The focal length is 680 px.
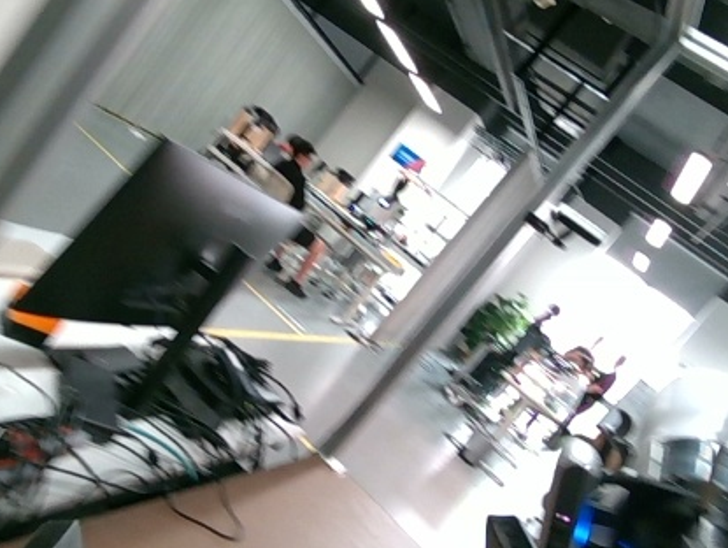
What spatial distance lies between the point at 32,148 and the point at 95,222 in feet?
1.55

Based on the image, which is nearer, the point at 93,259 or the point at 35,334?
the point at 93,259

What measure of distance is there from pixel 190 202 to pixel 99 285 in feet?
0.56

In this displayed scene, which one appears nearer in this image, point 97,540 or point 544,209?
point 97,540

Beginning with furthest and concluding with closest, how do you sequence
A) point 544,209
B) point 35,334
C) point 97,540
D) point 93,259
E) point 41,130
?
point 544,209, point 35,334, point 93,259, point 97,540, point 41,130

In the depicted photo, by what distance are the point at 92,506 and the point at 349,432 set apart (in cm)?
69.9

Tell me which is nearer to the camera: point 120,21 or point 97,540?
point 120,21

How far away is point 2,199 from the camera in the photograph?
37.8 centimetres

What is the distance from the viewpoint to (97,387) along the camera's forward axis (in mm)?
1042

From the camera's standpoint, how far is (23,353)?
1.00 metres

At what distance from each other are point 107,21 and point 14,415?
26.21 inches

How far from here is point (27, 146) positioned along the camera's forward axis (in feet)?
1.22

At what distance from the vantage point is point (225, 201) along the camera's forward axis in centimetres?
104.0

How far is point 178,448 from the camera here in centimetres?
106.9

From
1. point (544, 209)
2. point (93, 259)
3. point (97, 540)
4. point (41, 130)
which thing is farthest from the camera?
point (544, 209)

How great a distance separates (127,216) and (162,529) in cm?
42.0

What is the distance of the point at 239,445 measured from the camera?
1229mm

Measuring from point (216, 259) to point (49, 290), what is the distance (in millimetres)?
329

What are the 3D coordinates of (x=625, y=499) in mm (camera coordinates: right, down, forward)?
(143, 124, 379)

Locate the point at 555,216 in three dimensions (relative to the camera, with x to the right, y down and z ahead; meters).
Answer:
(0.368, -0.110, 1.334)

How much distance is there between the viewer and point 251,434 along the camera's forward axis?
127.7 centimetres

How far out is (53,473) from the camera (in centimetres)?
82.2

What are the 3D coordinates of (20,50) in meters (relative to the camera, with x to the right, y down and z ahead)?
(-0.188, -0.123, 0.361)
